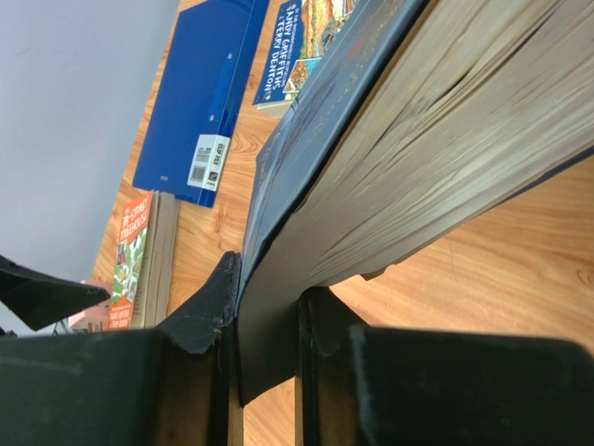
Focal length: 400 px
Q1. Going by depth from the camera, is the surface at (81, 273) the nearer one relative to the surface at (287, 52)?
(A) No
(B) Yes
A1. (A) No

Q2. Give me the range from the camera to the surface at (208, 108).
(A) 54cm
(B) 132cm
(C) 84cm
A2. (A) 54cm

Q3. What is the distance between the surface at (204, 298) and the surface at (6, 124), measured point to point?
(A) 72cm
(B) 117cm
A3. (A) 72cm

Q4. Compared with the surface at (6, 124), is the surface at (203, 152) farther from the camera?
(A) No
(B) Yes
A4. (A) No

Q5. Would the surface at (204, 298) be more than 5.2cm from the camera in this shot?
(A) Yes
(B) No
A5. (A) Yes

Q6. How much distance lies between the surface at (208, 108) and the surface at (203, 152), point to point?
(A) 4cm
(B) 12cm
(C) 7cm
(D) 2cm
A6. (C) 7cm

